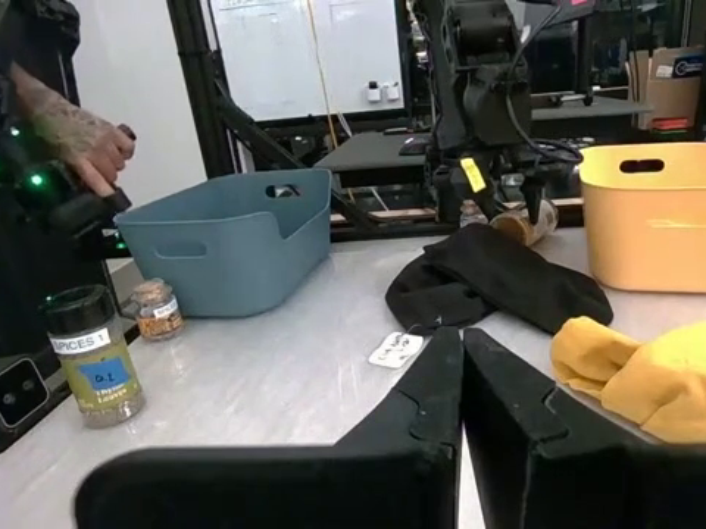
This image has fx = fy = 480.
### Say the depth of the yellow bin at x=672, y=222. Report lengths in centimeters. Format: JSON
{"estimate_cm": 46.8}

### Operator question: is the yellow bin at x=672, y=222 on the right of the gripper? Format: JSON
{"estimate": true}

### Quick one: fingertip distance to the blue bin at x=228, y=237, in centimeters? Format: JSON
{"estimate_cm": 41.2}

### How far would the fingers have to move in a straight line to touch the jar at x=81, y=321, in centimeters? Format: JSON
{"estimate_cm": 34.5}

